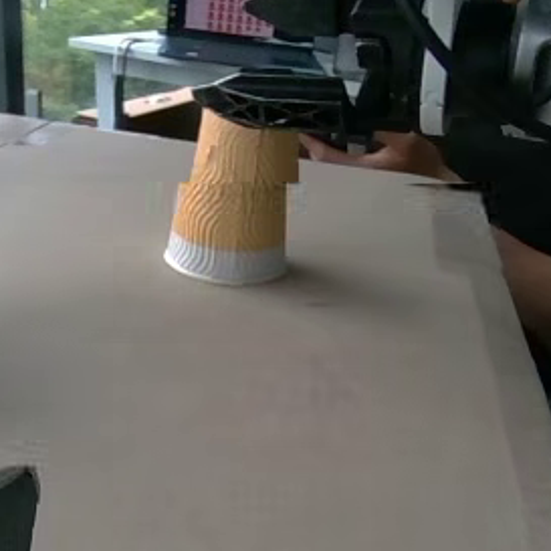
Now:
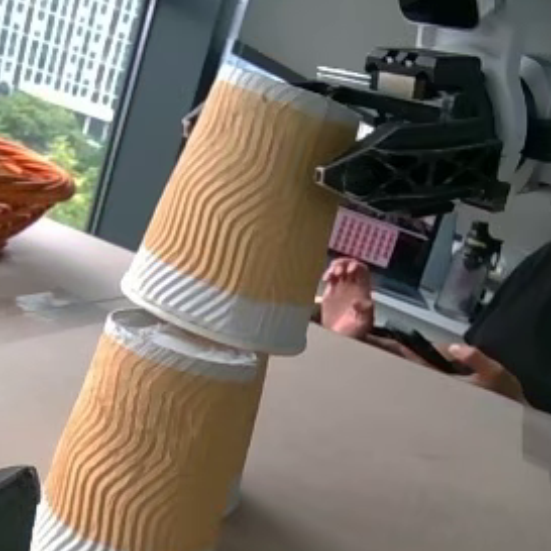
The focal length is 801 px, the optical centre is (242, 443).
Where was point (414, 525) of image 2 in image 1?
[307, 425]
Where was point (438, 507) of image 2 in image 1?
[339, 383]
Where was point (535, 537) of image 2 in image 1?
[465, 390]
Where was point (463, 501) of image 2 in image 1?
[370, 361]
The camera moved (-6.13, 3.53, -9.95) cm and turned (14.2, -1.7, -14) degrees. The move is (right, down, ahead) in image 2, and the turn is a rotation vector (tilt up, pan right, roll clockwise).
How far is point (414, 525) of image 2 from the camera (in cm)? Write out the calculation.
Same point in image 1: (307, 425)
Lens distortion: small
Without the rotation = (307, 425) rotated by (-14.2, 1.7, 14) degrees = (311, 645)
Parallax in y = 645 − 525 = 120 px
Pixels from centre = 645 − 443 = 202 px
Depth = (focal length × move down − pixels from centre × move ahead) ÷ parallax = (801 × 3.53 − 202 × (-9.95)) ÷ 120 = (2827.53 − (-2009.9)) ÷ 120 = 4837.43 ÷ 120 = 40.3 cm
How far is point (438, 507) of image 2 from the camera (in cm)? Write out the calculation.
Same point in image 1: (339, 383)
Lens distortion: small
Without the rotation = (339, 383) rotated by (-14.2, 1.7, 14) degrees = (352, 610)
Parallax in y = 610 − 507 = 103 px
Pixels from centre = 610 − 443 = 167 px
Depth = (focal length × move down − pixels from centre × move ahead) ÷ parallax = (801 × 3.53 − 167 × (-9.95)) ÷ 103 = (2827.53 − (-1661.65)) ÷ 103 = 4489.18 ÷ 103 = 43.6 cm
